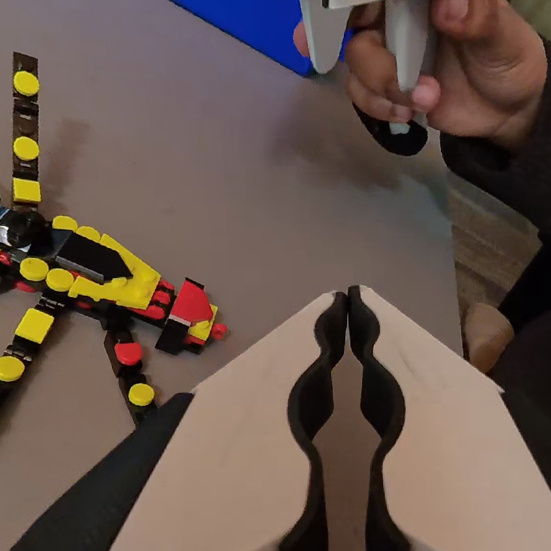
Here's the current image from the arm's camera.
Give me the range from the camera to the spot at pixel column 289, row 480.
3.0 in

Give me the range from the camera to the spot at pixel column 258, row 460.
3.1 in

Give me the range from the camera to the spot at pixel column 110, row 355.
7.7 in

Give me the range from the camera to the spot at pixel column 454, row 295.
13.0 in

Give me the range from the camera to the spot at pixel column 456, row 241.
75.7 in

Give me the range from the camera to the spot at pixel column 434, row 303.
12.3 in

